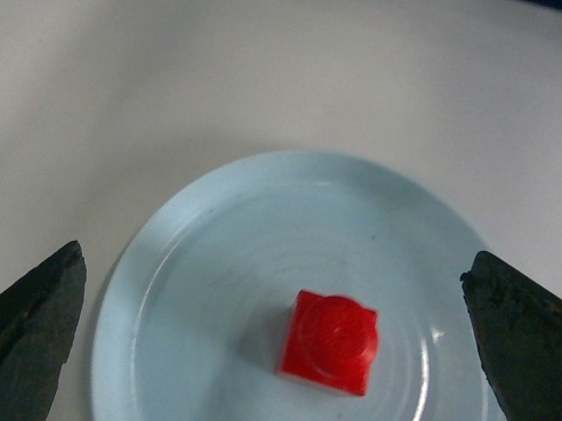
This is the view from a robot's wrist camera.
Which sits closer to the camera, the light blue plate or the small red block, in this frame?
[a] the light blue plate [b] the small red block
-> [b] the small red block
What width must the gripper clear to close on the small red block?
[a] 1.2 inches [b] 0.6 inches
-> [a] 1.2 inches
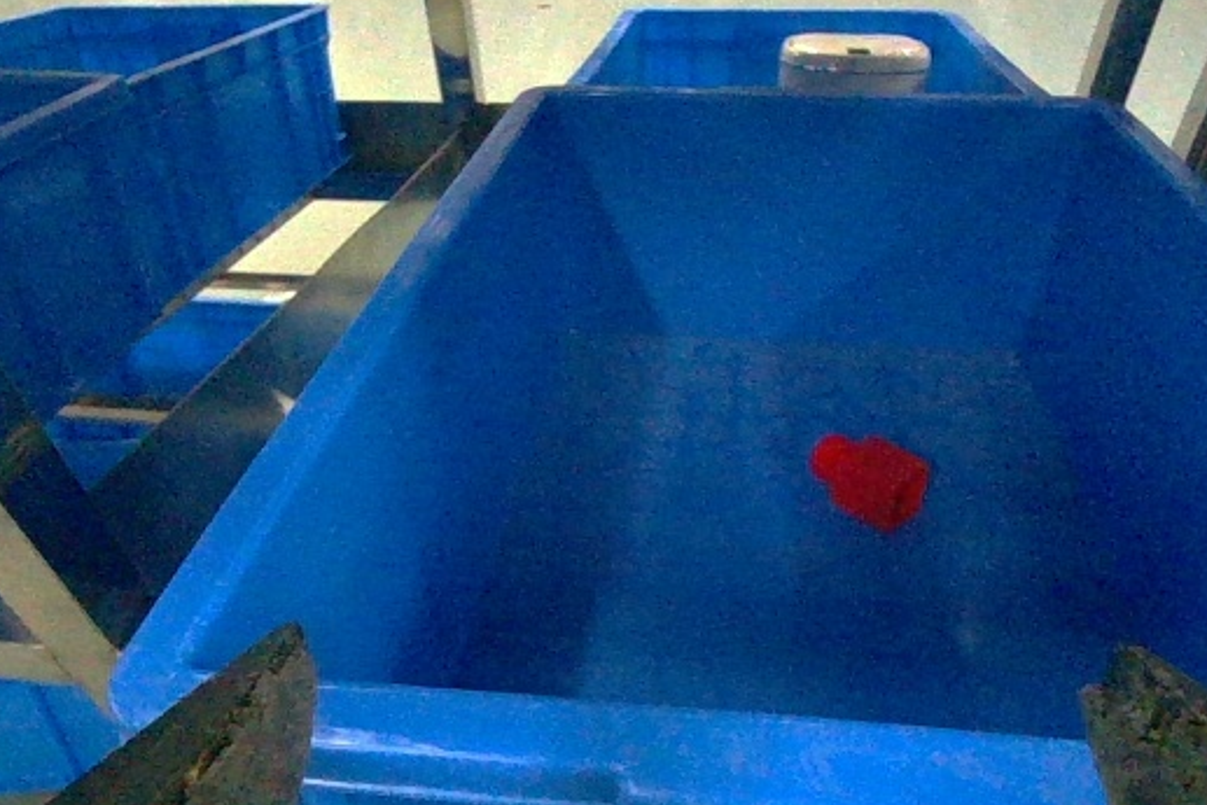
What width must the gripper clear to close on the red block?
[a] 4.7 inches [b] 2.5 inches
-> [b] 2.5 inches
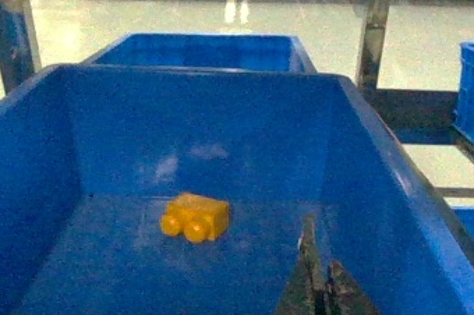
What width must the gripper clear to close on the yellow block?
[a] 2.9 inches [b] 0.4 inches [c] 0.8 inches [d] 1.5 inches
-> [a] 2.9 inches
